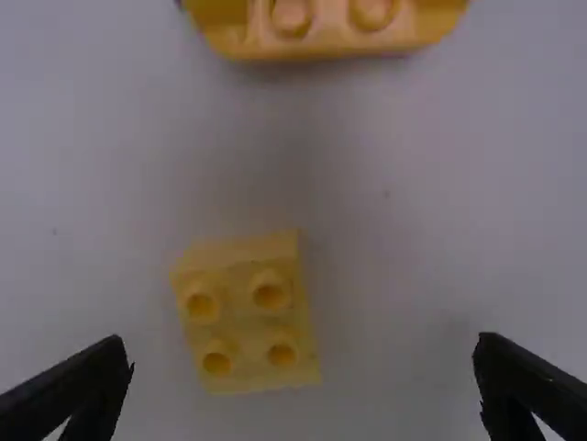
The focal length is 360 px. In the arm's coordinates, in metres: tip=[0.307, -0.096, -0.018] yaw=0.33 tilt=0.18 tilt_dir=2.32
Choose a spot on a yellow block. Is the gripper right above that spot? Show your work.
Yellow block: at (249, 317)
Where the gripper would land: (303, 354)
Gap right in the picture ≈ -0.012 m
Gap up in the picture ≈ 0.014 m
Picture right, in the arm's axes = (cos(yaw), sin(yaw)) = (cos(0.33), sin(0.33)) = (0.946, 0.324)
Picture up, in the arm's axes = (-sin(yaw), cos(yaw)) = (-0.324, 0.946)
Move = gap right · picture right + gap up · picture up = -0.012 · (0.946, 0.324) + 0.014 · (-0.324, 0.946) = (-0.016, 0.009) m
Goal = tip + move = (0.307, -0.096) + (-0.016, 0.009) = (0.291, -0.087) m
Length of the move = √((-0.016)² + 0.009²) = 0.018 m
Lined up (within 0.02 m)? 0.018 < 0.02, so yes
